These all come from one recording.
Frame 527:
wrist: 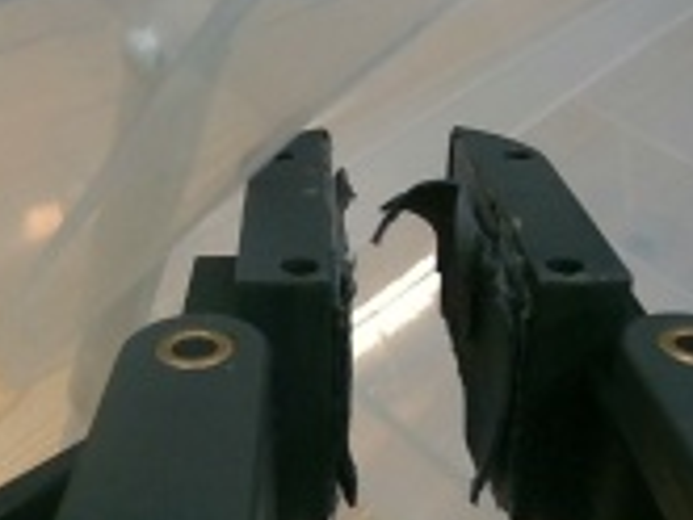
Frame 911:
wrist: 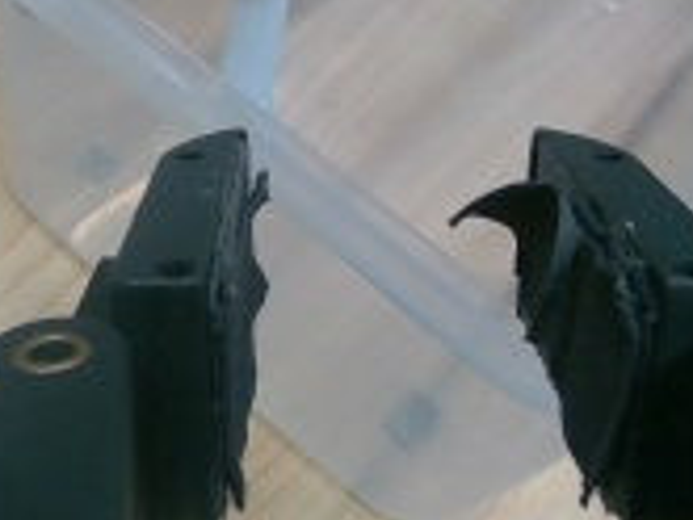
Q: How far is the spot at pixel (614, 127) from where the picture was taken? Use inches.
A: 13 inches
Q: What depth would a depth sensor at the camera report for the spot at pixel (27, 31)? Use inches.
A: 8 inches
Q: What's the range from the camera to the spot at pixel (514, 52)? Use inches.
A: 14 inches
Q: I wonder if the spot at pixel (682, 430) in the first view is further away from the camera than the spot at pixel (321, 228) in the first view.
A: nope
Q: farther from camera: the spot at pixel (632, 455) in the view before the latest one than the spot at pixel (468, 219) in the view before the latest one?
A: nope
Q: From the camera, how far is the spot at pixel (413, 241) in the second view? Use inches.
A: 6 inches
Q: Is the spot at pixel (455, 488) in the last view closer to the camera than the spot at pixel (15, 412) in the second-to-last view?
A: yep
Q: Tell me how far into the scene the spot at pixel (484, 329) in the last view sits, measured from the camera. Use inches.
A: 6 inches
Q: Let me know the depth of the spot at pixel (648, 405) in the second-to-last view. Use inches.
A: 3 inches
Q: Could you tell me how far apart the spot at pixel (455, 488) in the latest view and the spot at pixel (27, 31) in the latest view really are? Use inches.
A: 6 inches
